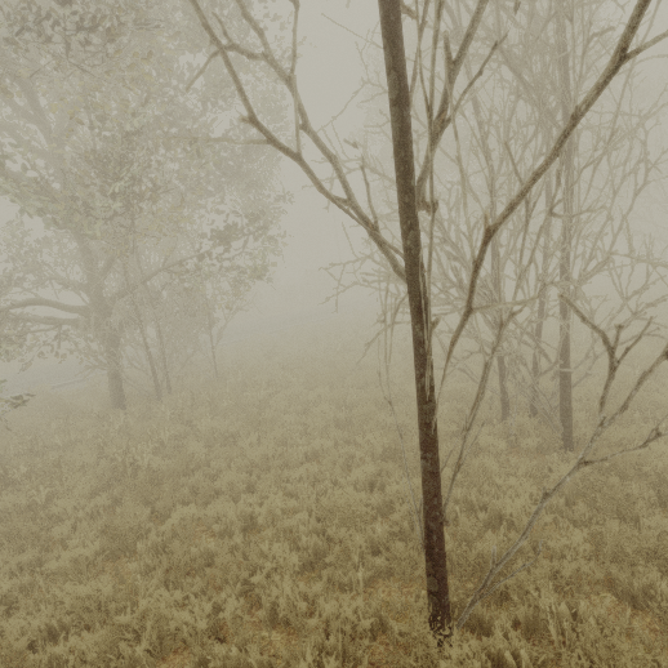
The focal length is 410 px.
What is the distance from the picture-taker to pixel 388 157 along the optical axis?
74.7 feet

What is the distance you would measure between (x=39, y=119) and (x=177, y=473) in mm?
9113

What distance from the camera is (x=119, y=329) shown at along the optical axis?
12.2 metres

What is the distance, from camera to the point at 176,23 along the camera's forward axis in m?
9.93

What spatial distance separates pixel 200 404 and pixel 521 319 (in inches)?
516

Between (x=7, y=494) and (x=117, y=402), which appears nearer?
(x=7, y=494)

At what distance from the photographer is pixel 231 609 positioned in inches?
165

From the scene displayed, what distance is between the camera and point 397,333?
55.6ft

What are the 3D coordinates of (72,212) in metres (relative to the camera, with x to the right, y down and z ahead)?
(-5.36, -2.48, 8.49)

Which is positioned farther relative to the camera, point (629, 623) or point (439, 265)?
point (439, 265)

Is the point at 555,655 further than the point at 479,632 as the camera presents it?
No

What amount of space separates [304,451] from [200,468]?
2.04 meters

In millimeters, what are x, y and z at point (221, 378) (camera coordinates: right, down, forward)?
(-3759, 1511, 13624)

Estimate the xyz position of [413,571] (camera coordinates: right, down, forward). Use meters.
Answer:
(0.89, 2.69, 4.56)

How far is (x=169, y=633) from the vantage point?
4305 millimetres

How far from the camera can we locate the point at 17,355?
12.8 metres

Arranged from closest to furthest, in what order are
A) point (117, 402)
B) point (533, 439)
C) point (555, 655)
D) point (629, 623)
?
point (555, 655) → point (629, 623) → point (533, 439) → point (117, 402)

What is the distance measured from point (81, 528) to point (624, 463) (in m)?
8.08

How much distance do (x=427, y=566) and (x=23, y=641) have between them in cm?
387

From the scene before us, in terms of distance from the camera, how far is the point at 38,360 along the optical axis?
2436 cm

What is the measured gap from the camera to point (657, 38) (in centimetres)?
132

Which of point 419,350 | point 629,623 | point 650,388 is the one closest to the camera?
point 419,350

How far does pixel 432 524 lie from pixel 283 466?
182 inches
